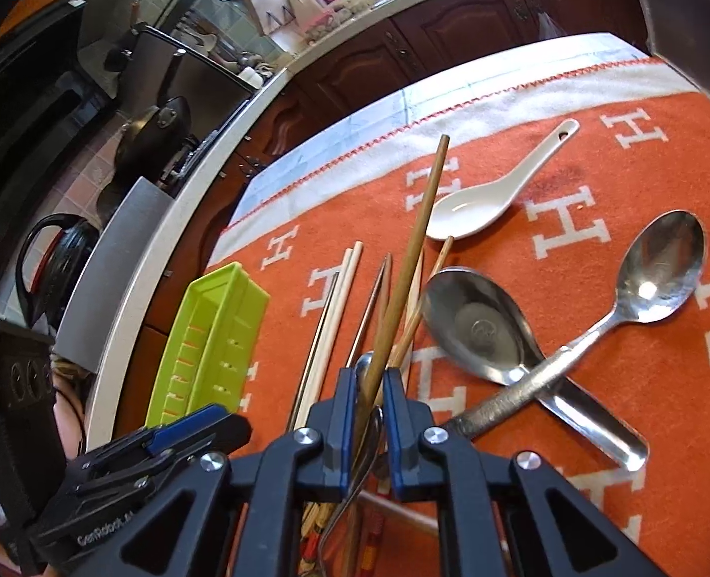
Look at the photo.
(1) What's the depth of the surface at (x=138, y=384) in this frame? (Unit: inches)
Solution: 14.4 inches
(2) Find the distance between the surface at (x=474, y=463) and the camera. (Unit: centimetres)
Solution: 6.4 centimetres
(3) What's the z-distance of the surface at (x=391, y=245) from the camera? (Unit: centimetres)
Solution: 21.5 centimetres
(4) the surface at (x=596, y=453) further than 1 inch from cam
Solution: yes
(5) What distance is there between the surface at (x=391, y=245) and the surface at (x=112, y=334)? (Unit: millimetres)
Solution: 407 millimetres
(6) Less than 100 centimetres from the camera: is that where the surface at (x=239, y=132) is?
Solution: yes
